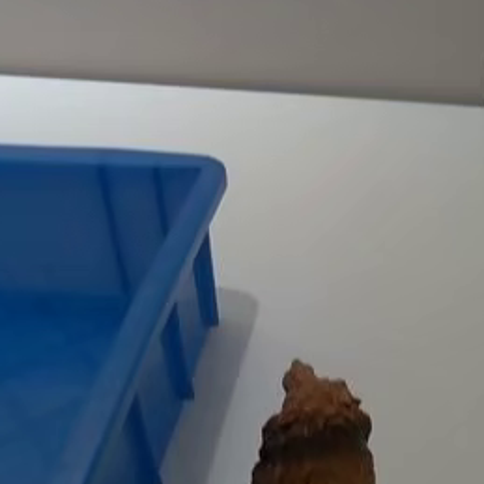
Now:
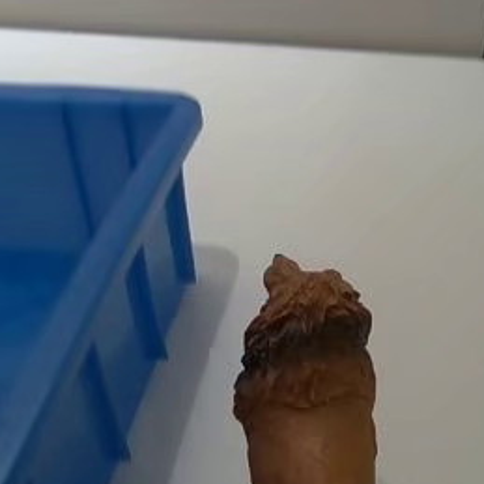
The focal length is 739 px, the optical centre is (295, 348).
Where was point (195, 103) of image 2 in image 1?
[220, 165]
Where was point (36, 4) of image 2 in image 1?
[64, 51]
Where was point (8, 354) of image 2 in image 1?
[49, 393]
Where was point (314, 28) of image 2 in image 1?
[326, 76]
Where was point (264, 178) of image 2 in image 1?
[280, 224]
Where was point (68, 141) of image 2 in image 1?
[104, 198]
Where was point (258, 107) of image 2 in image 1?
[274, 153]
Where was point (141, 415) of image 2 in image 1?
[170, 451]
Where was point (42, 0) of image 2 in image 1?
[69, 48]
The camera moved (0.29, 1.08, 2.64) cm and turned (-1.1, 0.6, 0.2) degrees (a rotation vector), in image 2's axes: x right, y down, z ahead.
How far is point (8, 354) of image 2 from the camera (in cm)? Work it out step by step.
In image 1: (49, 393)
Lens distortion: small
With the camera's turn undone = (49, 393) rotated by (1.1, -0.6, -0.2) degrees = (41, 380)
Disparity in x = 41 - 8 = 33 px
Pixels from centre = 41 - 295 = -254 px
Depth = (focal length * move right - pixels from centre * move ahead) / disparity = (739 * 0.29 - (-254) * 2.64) / 33 = (214.31 - (-670.56)) / 33 = 884.87 / 33 = 26.8 cm
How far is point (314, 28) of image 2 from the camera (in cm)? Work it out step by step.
In image 1: (326, 76)
Lens distortion: small
With the camera's turn undone = (326, 76) rotated by (1.1, -0.6, -0.2) degrees = (317, 60)
Disparity in y = 60 - 28 = 32 px
Pixels from centre = 60 - 348 = -288 px
Depth = (focal length * move down - pixels from centre * move ahead) / disparity = (739 * 1.08 - (-288) * 2.64) / 32 = (798.12 - (-760.32)) / 32 = 1558.44 / 32 = 48.7 cm
